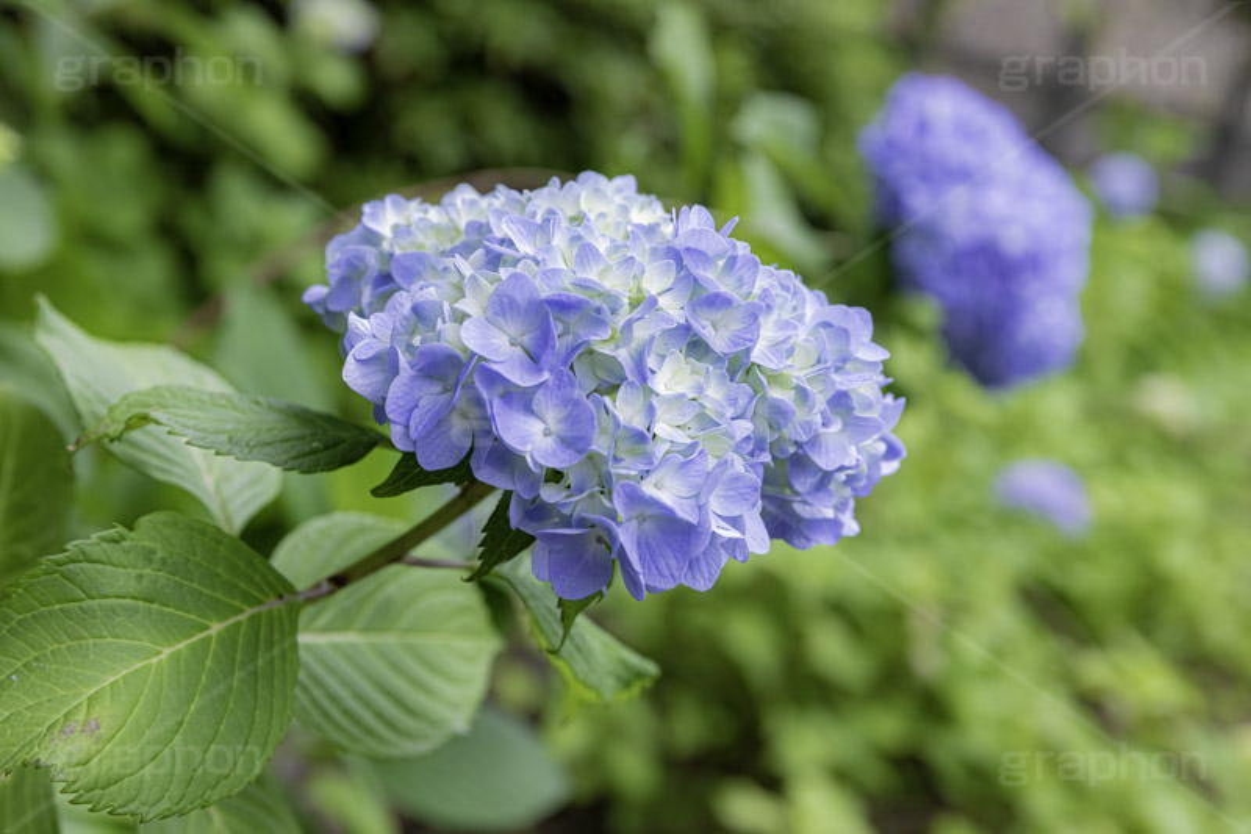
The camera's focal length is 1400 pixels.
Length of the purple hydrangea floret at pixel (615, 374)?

14.6 cm.

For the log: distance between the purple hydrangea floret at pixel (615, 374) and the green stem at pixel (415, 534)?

8.8 cm.

